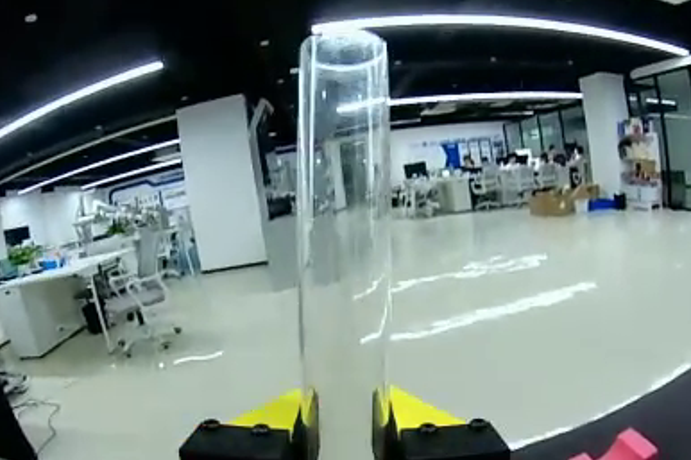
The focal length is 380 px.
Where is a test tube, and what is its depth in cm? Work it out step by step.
Pixel: (341, 145)
Edge pixels: (301, 345), (385, 345)
Span in the image = 385 - 301 = 84 px
Actual span: about 2.2 cm
Depth = focal length * actual span / span in the image = 380 * 2.2 / 84 = 10.0 cm
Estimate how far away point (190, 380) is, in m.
2.13
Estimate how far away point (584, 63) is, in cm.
458.4
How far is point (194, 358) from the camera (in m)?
2.43
